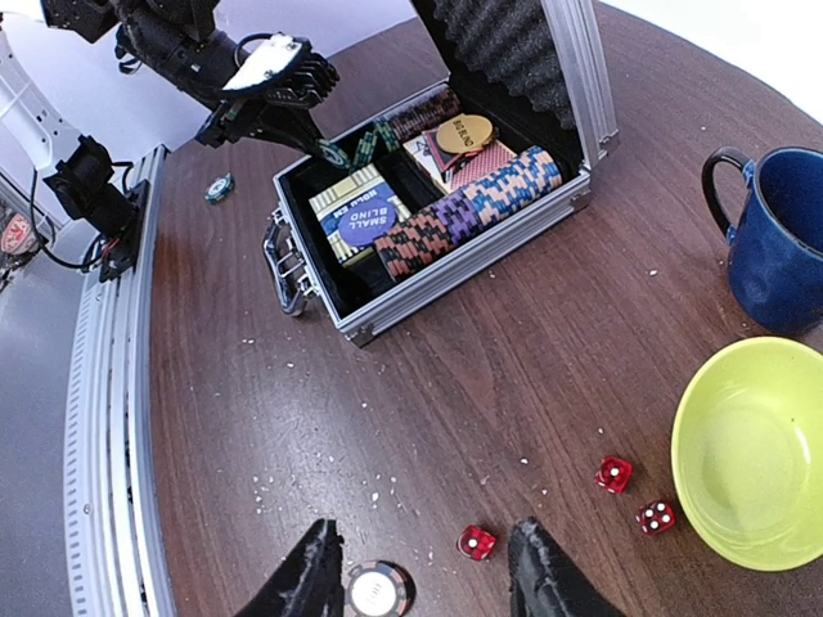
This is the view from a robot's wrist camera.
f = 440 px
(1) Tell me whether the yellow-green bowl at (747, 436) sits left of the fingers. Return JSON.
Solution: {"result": false}
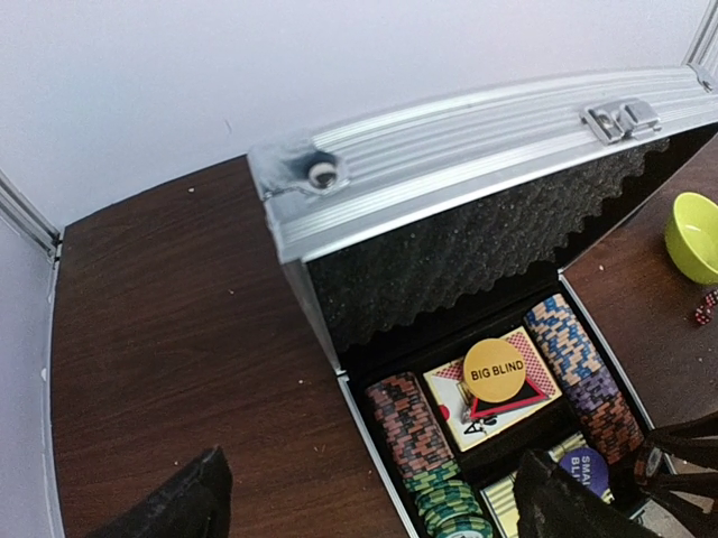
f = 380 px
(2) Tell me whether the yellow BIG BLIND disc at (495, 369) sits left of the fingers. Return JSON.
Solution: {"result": false}
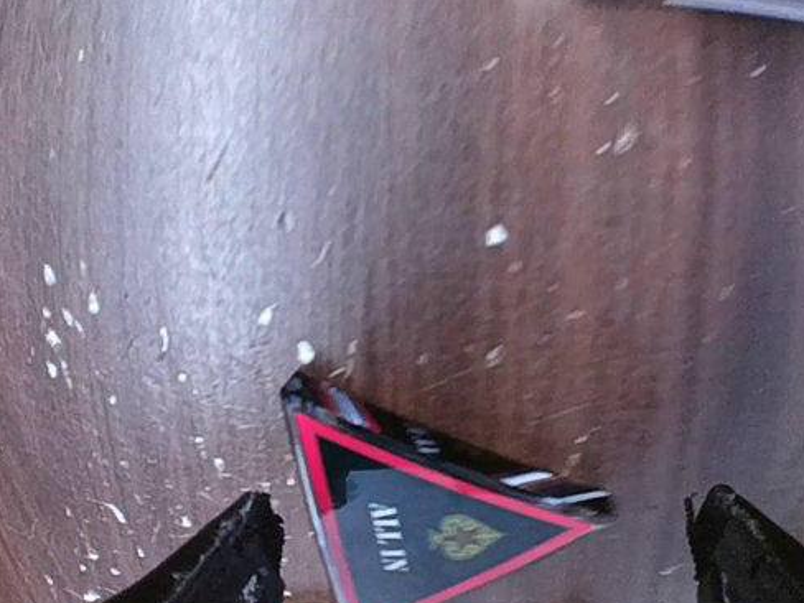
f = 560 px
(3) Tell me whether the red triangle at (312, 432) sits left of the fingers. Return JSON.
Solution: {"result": true}
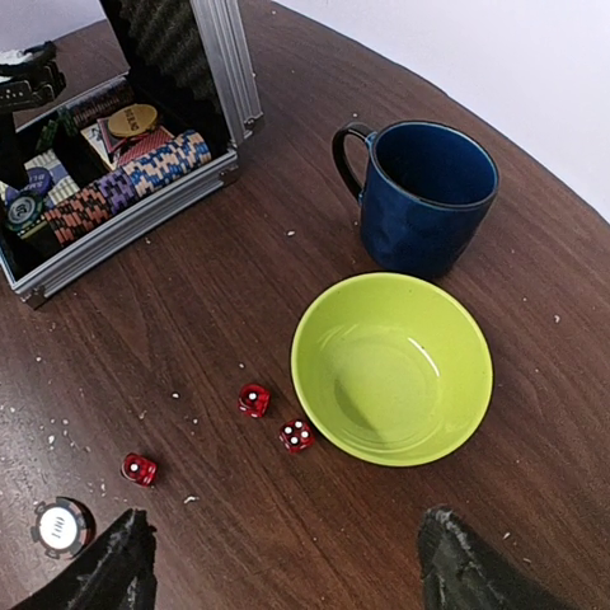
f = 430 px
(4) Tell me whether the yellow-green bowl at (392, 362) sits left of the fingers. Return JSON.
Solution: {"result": false}
